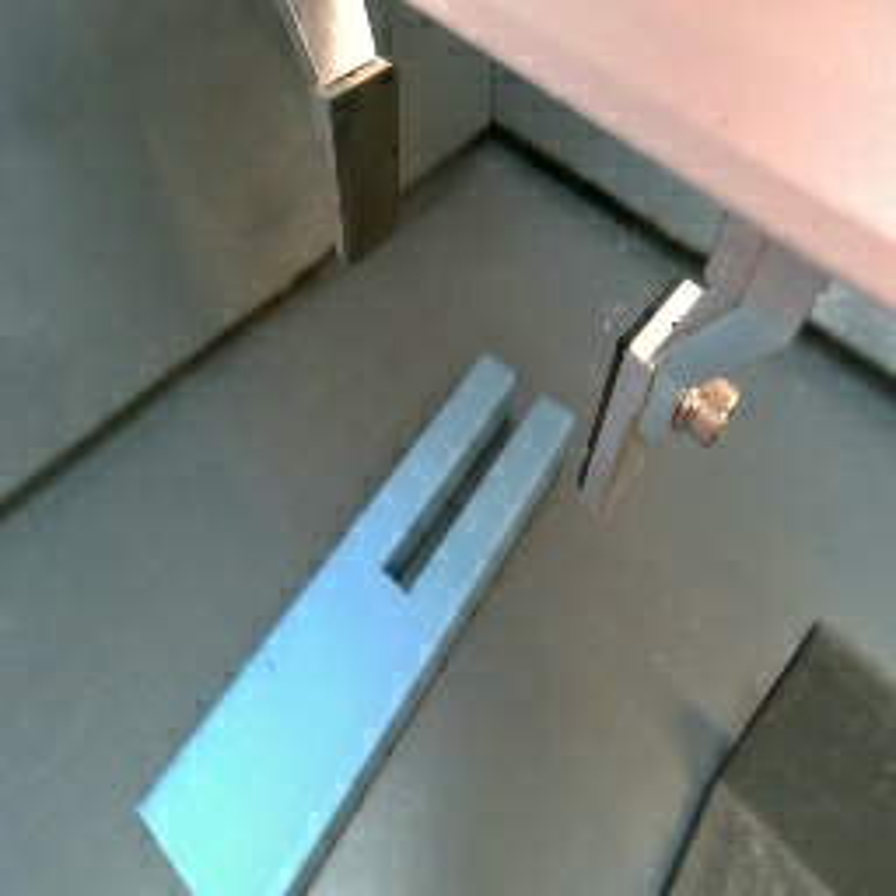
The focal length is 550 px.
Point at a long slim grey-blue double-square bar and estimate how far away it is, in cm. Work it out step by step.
Pixel: (257, 799)
Opposite edges: (301, 591), (424, 684)
Apparent size = sqrt((424 - 301)**2 + (684 - 591)**2) = 154 px
Real size ~ 4.1 cm
Distance from the camera = focal length * real size / apparent size = 550 * 4.1 / 154 = 14.6 cm
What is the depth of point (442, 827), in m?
0.147
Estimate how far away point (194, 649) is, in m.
0.169
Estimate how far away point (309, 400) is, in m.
0.215
